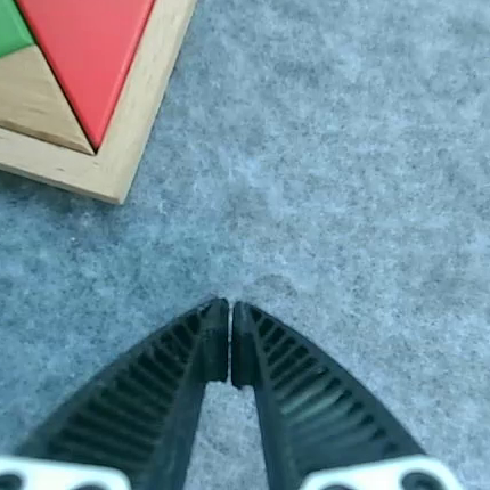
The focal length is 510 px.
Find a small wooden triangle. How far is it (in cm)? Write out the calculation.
Position in the image: (13, 91)
Edges: (1, 126), (25, 48)
Size in pixels = √((25 - 1)² + (126 - 48)²) = 82 px
Physical size ≈ 2.2 cm
Depth = focal length · physical size / size in pixels = 510 · 2.2 / 82 = 13.7 cm
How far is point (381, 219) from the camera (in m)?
0.152
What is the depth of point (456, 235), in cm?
15.5
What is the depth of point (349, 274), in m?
0.148
